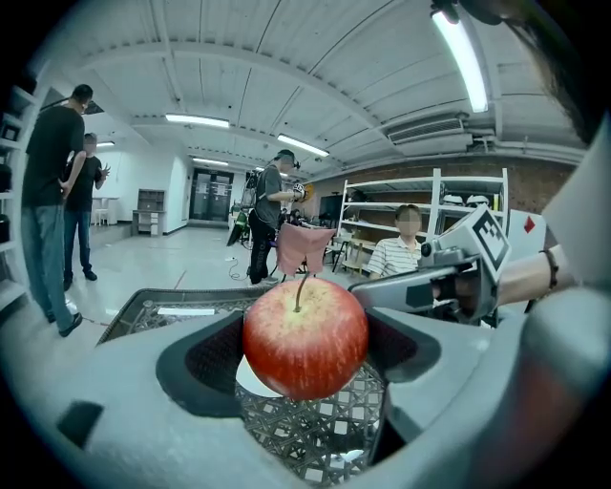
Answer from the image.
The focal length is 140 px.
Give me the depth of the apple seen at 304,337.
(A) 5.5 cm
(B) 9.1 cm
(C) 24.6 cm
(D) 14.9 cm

A

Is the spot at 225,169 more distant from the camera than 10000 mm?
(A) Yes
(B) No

B

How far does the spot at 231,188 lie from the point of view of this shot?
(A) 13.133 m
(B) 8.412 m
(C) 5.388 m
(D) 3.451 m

C

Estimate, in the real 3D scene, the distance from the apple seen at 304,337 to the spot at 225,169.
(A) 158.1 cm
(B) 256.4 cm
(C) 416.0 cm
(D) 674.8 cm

D

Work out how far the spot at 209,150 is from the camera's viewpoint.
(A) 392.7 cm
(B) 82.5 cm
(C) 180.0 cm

A

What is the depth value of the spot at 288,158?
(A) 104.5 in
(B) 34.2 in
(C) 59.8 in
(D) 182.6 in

C

